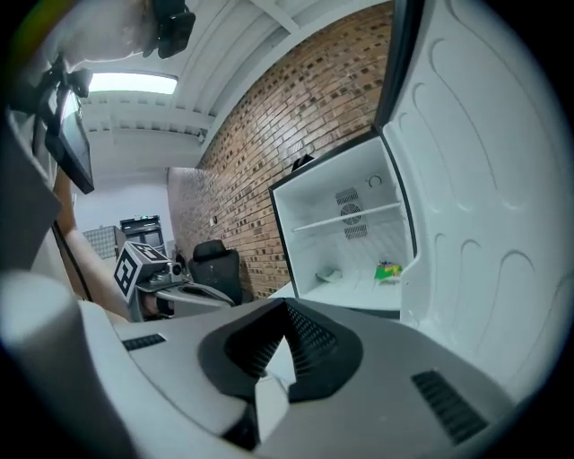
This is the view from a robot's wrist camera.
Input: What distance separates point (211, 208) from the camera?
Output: Point (211, 208) sits about 1740 millimetres away.
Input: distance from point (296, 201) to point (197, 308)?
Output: 485 millimetres or so.
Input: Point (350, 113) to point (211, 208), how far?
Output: Straight line: 1825 millimetres.
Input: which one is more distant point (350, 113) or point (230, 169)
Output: I think point (230, 169).
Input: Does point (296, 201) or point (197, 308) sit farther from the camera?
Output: The farther one is point (296, 201).
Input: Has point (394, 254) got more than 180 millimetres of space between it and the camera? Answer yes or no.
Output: Yes
